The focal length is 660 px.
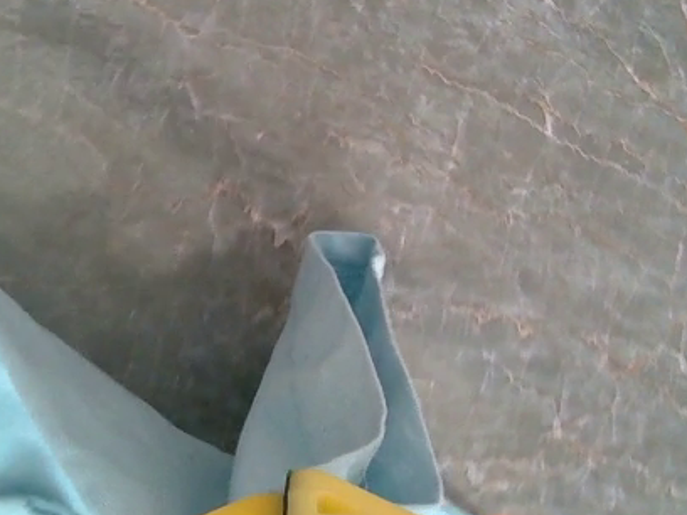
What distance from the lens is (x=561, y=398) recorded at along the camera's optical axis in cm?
32.5

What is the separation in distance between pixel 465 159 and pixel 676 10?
138 millimetres

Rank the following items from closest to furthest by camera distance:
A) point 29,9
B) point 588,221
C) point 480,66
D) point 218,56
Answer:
point 29,9
point 218,56
point 480,66
point 588,221

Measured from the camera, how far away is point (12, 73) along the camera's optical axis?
0.224 m

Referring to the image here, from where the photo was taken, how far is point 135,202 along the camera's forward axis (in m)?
0.243

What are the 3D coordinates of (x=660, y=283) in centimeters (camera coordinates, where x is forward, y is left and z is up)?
(34.5, -15.7, -1.3)

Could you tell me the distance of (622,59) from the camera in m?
0.327

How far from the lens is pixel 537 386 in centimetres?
31.9

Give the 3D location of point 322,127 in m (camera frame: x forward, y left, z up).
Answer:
(0.270, 0.009, 0.053)

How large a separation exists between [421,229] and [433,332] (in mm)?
46

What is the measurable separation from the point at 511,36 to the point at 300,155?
113mm

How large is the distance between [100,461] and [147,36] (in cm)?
16.0

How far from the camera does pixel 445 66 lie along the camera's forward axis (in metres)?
0.291

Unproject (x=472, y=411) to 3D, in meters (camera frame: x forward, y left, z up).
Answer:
(0.306, -0.058, -0.070)

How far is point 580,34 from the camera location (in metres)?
0.317

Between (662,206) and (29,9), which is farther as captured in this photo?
(662,206)

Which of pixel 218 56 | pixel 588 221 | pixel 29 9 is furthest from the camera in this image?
pixel 588 221

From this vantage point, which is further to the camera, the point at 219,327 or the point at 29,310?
the point at 219,327

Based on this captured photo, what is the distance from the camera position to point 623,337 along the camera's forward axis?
0.337m

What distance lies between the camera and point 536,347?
0.318 m

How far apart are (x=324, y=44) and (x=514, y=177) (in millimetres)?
105

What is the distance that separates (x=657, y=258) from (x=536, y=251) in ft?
0.237

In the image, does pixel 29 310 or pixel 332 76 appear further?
pixel 332 76
